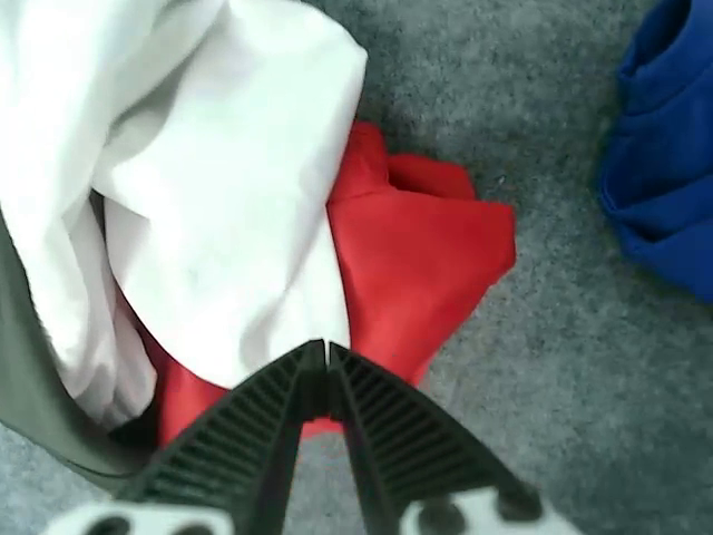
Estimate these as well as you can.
Ranking the blue shirt at [668, 167] and the white shirt at [202, 167] by distance from the camera, which comes out farther?
=> The blue shirt
Please determine whether the red shirt at [435, 256] is closer to the camera than the surface at [64, 476].
=> Yes
10cm — is the olive-grey garment at [22, 369] closer than that to the camera?
=> No
Say whether the surface at [17, 50] sits closer to the lens than the surface at [358, 309] does.
=> Yes
For this photo, is the surface at [321, 30] or the surface at [602, 175] closer to the camera?
=> The surface at [321, 30]
How far does the surface at [79, 412] lie from the point of view of this shot?
=> 17.0cm
camera to the surface at [492, 477] distance pls
=> 8.3cm
What is the true 3D distance from the surface at [17, 50] to the red shirt at [435, 256]?
=> 13.2cm
